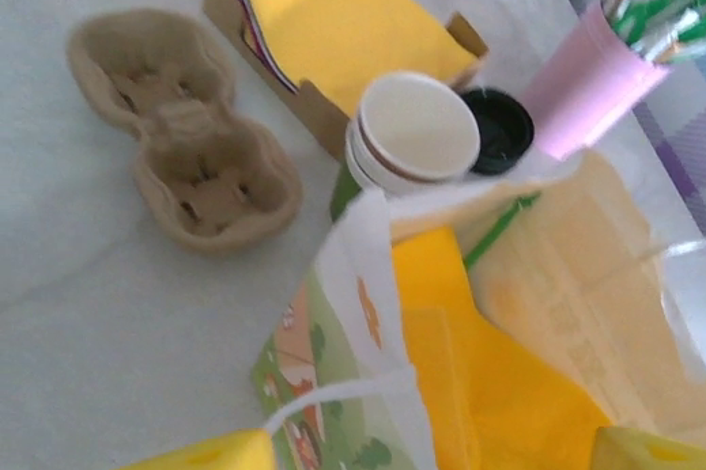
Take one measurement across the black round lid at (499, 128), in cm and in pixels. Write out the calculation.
Actual span: about 8.8 cm
Edge pixels: (492, 89), (507, 170)
Span in the image = sqrt((507 - 492)^2 + (170 - 89)^2) = 82 px
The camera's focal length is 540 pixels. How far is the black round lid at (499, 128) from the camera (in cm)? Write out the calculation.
Depth = focal length * actual span / span in the image = 540 * 8.8 / 82 = 58.0 cm
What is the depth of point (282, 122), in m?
0.493
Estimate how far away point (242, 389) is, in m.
0.382
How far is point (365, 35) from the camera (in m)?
0.524
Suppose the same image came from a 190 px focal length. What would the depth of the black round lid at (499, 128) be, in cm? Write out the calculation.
Depth = focal length * actual span / span in the image = 190 * 8.8 / 82 = 20.4 cm
